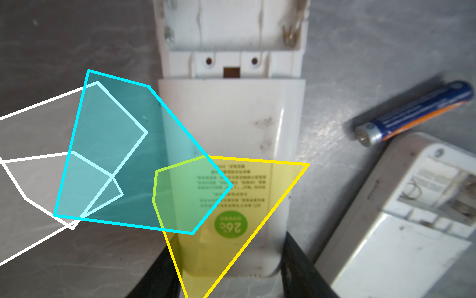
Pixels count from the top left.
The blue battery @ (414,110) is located 0.104 meters from the end effector's fingertips.
